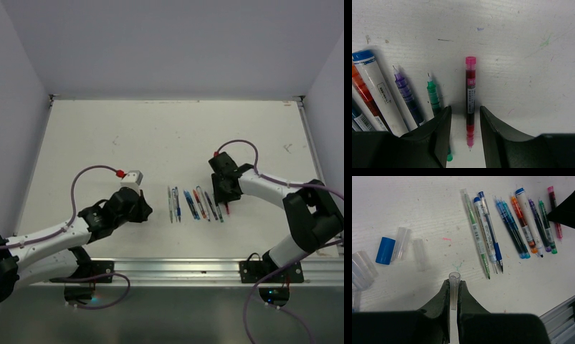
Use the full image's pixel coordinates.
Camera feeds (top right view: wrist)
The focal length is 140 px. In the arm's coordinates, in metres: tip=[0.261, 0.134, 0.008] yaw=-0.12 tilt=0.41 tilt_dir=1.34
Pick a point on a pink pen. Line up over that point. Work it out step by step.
Pink pen: pixel (470, 91)
Spot straight below the gripper: (465, 102)
Error right in the picture ≈ 0.005 m
Error up in the picture ≈ 0.019 m
Picture right, in the arm's axes = (cos(yaw), sin(yaw)) = (cos(-0.12), sin(-0.12)) = (0.993, -0.120)
Picture up, in the arm's axes = (-sin(yaw), cos(yaw)) = (0.120, 0.993)
Move = error right * picture right + error up * picture up = 0.005 * (0.993, -0.120) + 0.019 * (0.120, 0.993) = (0.007, 0.018) m
Target = tip + move = (0.261, 0.134) + (0.007, 0.018) = (0.268, 0.152) m
Length of the move = sqrt(0.007^2 + 0.018^2) = 0.019 m
Lined up before moving (within 0.02 m)? 0.019 < 0.02, so yes
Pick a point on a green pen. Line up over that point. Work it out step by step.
Green pen: pixel (433, 94)
Spot straight below the gripper: (465, 102)
Error right in the picture ≈ -0.031 m
Error up in the picture ≈ 0.015 m
Picture right, in the arm's axes = (cos(yaw), sin(yaw)) = (cos(-0.12), sin(-0.12)) = (0.993, -0.120)
Picture up, in the arm's axes = (-sin(yaw), cos(yaw)) = (0.120, 0.993)
Move = error right * picture right + error up * picture up = -0.031 * (0.993, -0.120) + 0.015 * (0.120, 0.993) = (-0.029, 0.019) m
Target = tip + move = (0.261, 0.134) + (-0.029, 0.019) = (0.232, 0.153) m
Length of the move = sqrt((-0.029)^2 + 0.019^2) = 0.035 m
Lined up before moving (within 0.02 m)? 0.035 >= 0.02, so no
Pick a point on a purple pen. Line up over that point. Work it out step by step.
Purple pen: pixel (406, 94)
Spot straight below the gripper: (465, 102)
Error right in the picture ≈ -0.056 m
Error up in the picture ≈ 0.016 m
Picture right, in the arm's axes = (cos(yaw), sin(yaw)) = (cos(-0.12), sin(-0.12)) = (0.993, -0.120)
Picture up, in the arm's axes = (-sin(yaw), cos(yaw)) = (0.120, 0.993)
Move = error right * picture right + error up * picture up = -0.056 * (0.993, -0.120) + 0.016 * (0.120, 0.993) = (-0.054, 0.023) m
Target = tip + move = (0.261, 0.134) + (-0.054, 0.023) = (0.207, 0.157) m
Length of the move = sqrt((-0.054)^2 + 0.023^2) = 0.059 m
Lined up before moving (within 0.02 m)? 0.059 >= 0.02, so no
